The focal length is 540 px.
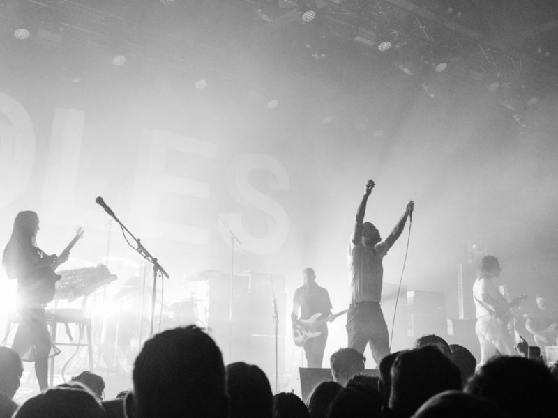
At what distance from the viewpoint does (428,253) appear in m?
14.6

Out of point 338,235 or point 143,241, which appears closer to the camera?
point 143,241

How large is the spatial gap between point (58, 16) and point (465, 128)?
9.75m

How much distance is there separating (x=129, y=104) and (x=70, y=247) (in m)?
6.19

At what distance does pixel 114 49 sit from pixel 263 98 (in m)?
3.46

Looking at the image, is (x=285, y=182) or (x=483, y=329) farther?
(x=285, y=182)

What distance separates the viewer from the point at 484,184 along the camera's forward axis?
14.3 metres

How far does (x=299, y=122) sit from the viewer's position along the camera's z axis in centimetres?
1352

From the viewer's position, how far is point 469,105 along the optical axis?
517 inches

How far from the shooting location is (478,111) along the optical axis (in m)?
13.3

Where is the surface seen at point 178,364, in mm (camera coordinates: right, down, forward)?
(-267, 414, 1422)

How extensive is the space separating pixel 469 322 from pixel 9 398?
33.7ft

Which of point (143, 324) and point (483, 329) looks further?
point (143, 324)

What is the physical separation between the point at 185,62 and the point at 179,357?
408 inches

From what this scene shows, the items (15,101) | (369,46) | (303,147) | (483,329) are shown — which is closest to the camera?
(483,329)

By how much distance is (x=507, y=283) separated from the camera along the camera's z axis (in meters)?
15.2

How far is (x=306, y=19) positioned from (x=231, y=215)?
4788mm

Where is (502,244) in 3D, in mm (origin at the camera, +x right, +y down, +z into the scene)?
(6198, 977, 14859)

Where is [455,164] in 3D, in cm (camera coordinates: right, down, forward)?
(468, -117, 1420)

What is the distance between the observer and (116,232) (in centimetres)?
1144

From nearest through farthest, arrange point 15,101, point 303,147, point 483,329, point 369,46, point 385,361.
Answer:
point 385,361 < point 483,329 < point 15,101 < point 369,46 < point 303,147

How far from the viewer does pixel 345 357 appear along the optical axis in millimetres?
4090

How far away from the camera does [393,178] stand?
1426 centimetres
